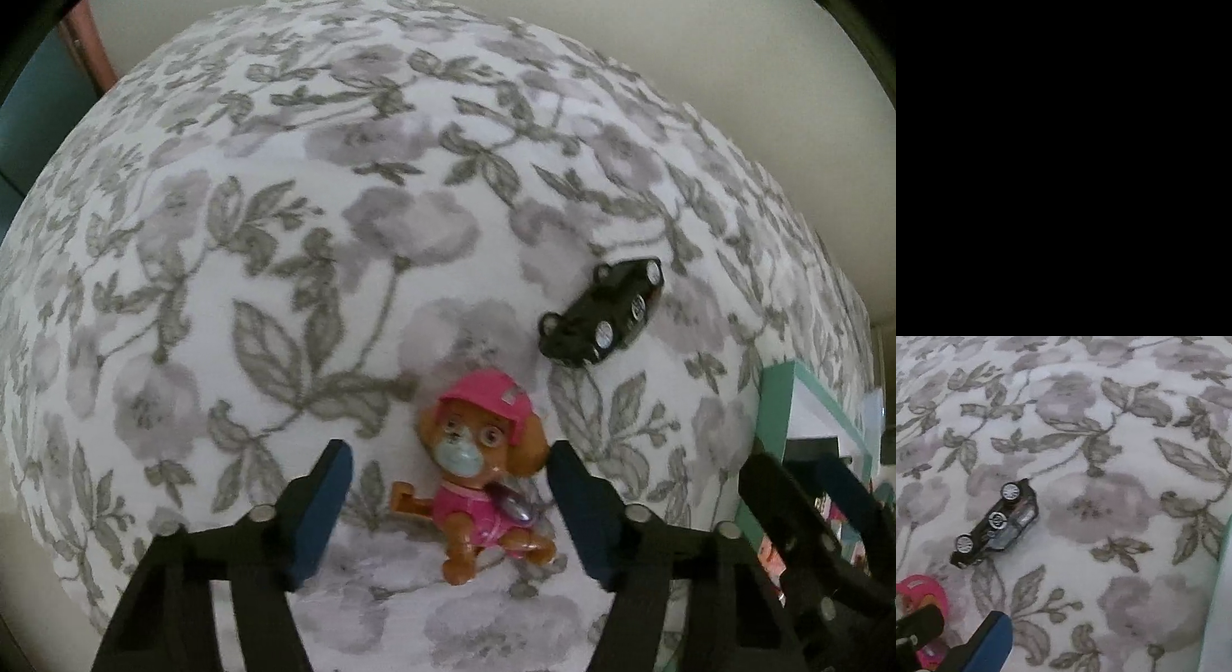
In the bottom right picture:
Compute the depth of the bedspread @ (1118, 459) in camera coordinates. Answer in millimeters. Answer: 218 millimeters.
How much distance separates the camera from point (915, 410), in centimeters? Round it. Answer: 33 centimeters.
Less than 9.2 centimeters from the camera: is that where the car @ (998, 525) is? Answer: No.
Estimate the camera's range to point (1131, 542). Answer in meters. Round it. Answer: 0.19 meters.
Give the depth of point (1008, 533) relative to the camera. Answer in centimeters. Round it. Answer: 19 centimeters.
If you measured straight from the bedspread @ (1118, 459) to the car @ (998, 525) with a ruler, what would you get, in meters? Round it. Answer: 0.10 meters.
